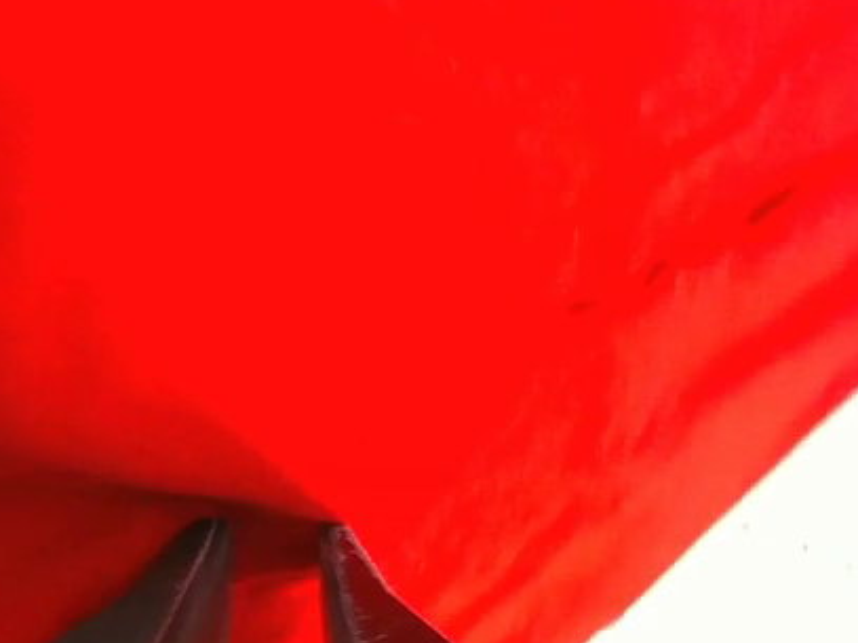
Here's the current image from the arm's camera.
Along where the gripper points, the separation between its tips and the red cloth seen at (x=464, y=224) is 4.6 centimeters.
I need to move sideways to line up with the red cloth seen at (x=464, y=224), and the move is 3.6 centimeters to the right.
